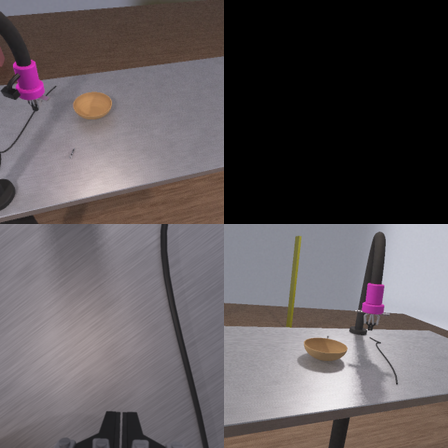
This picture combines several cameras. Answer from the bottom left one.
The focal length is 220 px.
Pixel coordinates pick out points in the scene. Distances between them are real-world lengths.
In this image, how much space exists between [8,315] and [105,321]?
0.086m

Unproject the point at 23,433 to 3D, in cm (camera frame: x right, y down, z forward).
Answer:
(-8.7, 9.7, 21.8)

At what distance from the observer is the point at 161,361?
20.6 cm

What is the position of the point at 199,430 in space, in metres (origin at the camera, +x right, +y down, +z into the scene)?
(0.089, 0.095, 0.216)

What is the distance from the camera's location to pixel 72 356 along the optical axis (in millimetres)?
205

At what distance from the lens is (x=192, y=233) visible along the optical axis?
18.6 cm

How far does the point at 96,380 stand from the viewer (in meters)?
0.209

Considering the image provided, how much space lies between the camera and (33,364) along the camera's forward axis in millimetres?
206

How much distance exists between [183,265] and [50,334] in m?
0.135

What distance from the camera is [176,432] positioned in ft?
0.721

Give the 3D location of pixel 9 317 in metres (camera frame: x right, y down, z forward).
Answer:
(-0.091, -0.016, 0.198)

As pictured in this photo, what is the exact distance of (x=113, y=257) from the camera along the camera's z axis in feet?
0.620

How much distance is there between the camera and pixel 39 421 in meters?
0.216

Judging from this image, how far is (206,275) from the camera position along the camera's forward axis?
0.629ft

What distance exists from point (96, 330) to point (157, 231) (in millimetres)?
102
